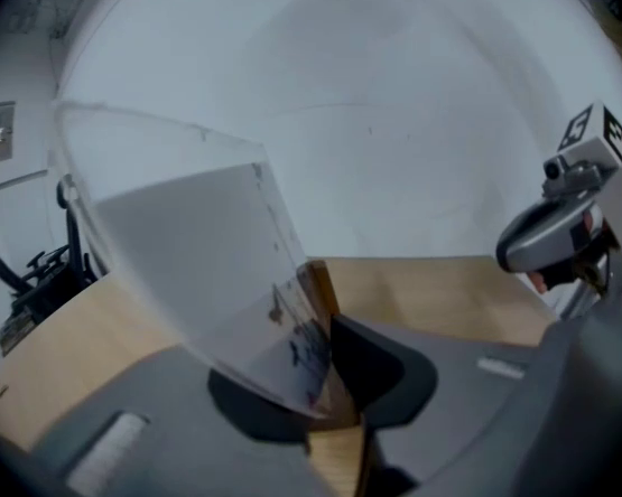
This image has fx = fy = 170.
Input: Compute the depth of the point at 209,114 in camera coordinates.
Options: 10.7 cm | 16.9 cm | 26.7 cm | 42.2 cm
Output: 26.7 cm
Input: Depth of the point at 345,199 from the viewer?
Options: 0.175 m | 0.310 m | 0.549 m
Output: 0.310 m
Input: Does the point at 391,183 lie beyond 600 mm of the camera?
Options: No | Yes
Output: No
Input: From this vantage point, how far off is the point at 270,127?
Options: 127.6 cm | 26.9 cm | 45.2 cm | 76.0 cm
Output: 26.9 cm
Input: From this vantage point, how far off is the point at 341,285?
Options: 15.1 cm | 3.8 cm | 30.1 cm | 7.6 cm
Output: 30.1 cm
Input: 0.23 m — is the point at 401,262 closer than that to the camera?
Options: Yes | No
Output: No
